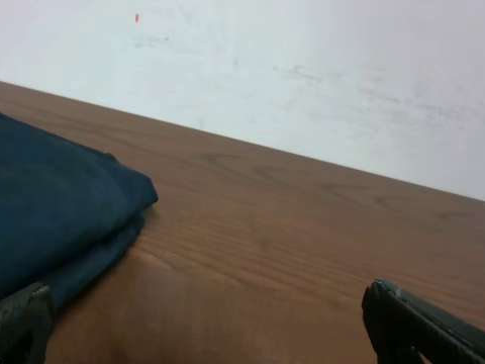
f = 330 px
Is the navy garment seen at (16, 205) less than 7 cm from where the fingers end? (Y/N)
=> N.
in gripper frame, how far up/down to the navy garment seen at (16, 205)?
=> Down by 3.2 cm.
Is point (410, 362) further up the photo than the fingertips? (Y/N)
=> N.
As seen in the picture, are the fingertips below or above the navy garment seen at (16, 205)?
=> Below.
